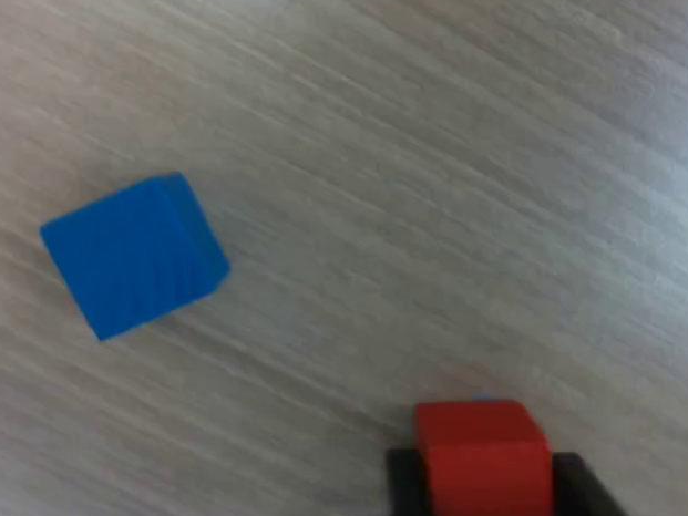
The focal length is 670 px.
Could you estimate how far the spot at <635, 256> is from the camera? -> About 159 millimeters.
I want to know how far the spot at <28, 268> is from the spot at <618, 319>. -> About 138 millimeters.
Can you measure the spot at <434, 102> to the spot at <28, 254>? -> About 99 millimeters.
